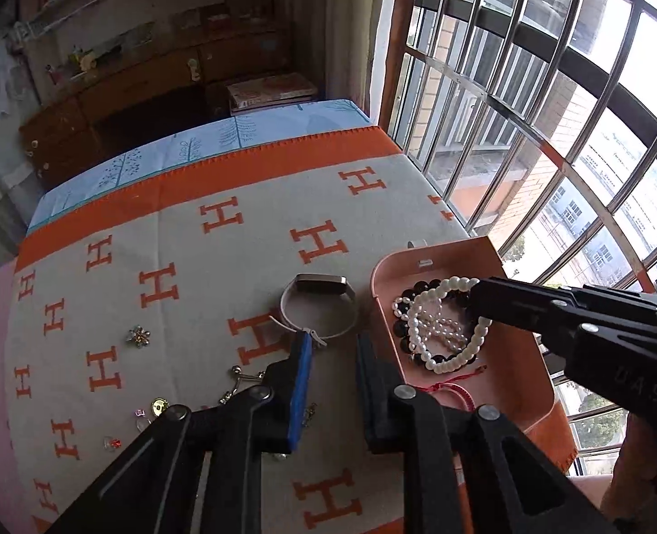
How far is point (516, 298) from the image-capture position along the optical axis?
0.125 metres

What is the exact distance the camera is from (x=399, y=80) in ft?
2.377

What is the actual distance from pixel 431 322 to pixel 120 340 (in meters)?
0.294

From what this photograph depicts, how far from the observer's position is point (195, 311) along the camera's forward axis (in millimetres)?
234

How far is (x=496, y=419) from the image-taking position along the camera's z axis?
60 millimetres

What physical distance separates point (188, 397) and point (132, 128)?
108.9 centimetres

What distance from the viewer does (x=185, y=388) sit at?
19.7 centimetres

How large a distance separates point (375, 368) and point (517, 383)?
20.2cm

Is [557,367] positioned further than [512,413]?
Yes

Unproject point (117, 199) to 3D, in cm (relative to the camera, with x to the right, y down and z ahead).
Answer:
(-30.3, -9.4, 30.5)

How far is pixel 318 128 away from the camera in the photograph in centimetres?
39.7

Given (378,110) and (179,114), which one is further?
(179,114)

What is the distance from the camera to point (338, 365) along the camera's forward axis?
0.218m

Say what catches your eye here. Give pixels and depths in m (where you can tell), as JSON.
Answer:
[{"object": "pink tray", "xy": [513, 377], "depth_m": 0.202}, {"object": "white watch band", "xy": [291, 296]}, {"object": "flower brooch", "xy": [139, 336], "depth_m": 0.211}, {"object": "red cord bracelet", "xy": [450, 389]}, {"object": "white pearl necklace", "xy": [450, 364]}, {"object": "cloth", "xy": [196, 268], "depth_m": 0.257}]

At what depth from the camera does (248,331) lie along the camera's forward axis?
0.229 meters

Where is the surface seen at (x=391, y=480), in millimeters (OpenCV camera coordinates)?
(48, 168, 167)

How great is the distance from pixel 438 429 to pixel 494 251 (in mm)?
220

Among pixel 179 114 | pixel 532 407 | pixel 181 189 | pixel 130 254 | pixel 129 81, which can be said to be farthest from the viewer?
pixel 179 114
